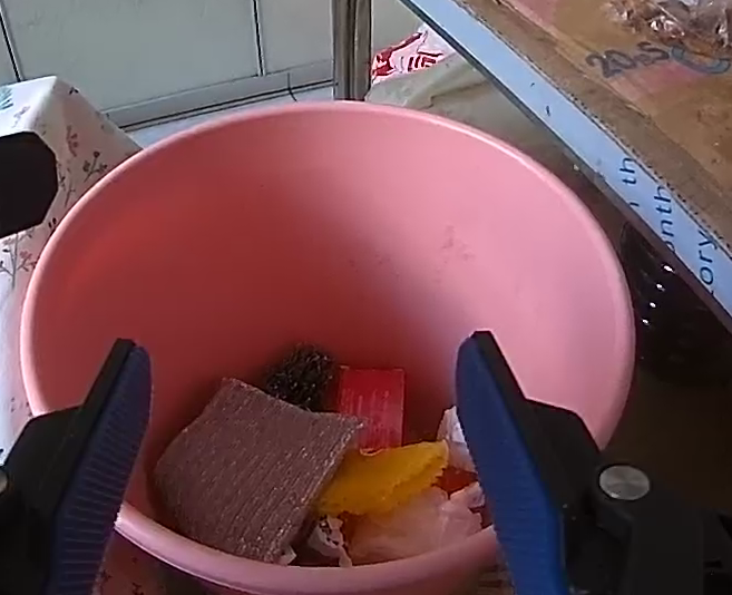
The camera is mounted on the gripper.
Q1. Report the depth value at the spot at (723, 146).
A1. 0.255 meters

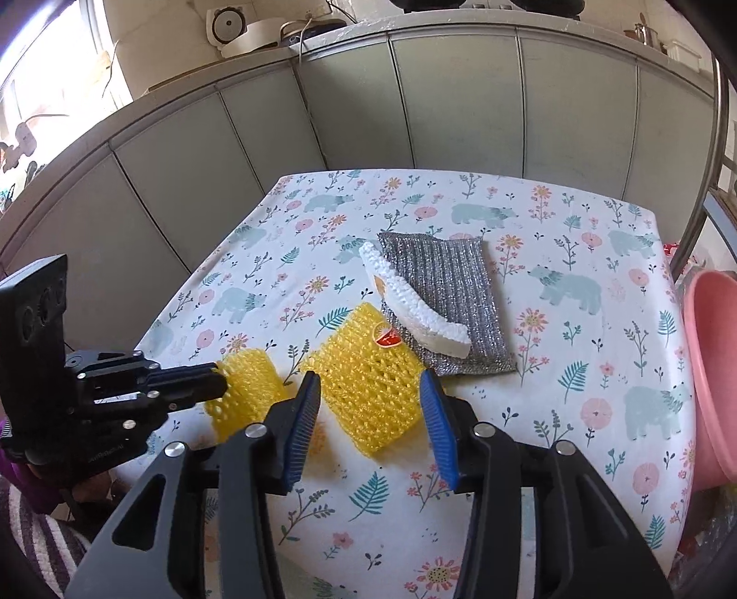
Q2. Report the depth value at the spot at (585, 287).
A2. 0.178 meters

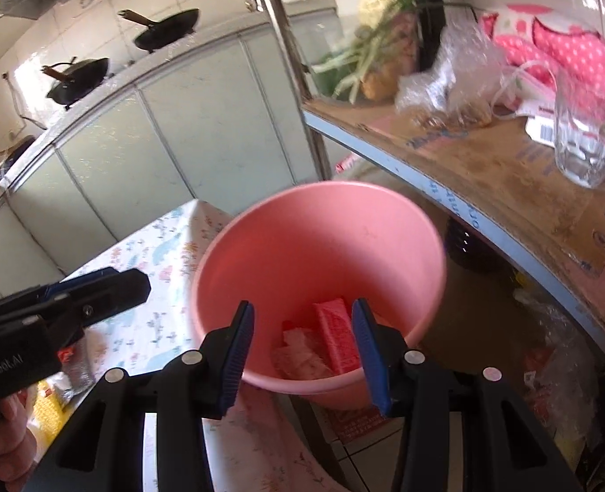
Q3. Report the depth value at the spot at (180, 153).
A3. 0.886 meters

